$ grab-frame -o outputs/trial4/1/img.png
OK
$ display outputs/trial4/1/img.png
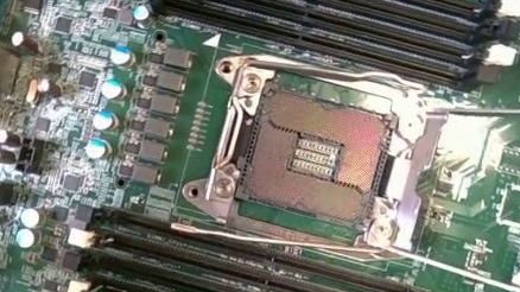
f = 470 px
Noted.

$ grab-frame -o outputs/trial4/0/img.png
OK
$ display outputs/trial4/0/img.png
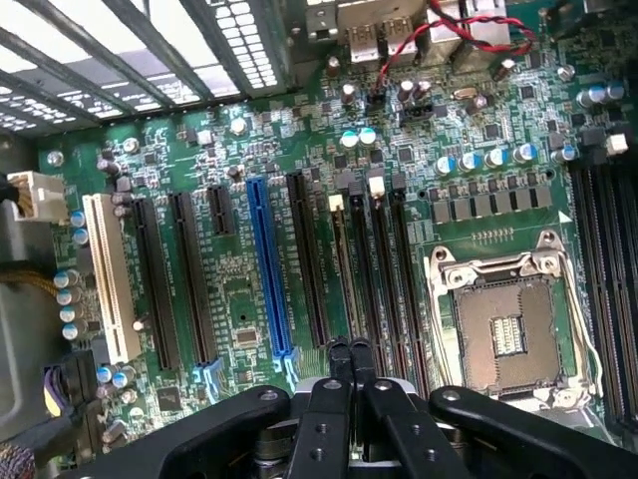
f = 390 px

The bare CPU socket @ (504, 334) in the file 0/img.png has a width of 0.047 m.
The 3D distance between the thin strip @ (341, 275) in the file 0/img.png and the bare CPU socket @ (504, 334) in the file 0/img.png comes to 0.090 m.
